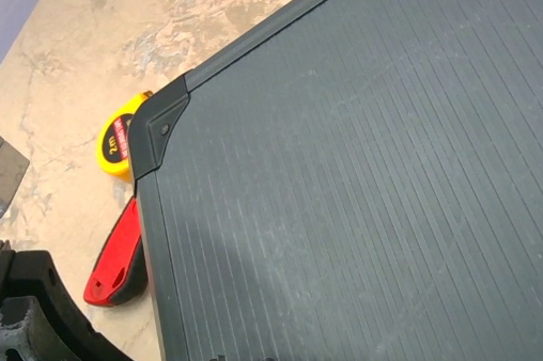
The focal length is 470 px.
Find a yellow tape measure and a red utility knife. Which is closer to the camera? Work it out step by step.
Yellow tape measure: at (114, 132), depth ≈ 35.2 cm
Red utility knife: at (118, 281), depth ≈ 31.8 cm
Compare the depths: 31.8 < 35.2
Closer: red utility knife
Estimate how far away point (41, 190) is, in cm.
42.3
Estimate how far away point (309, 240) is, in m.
0.15
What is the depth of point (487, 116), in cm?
13.5
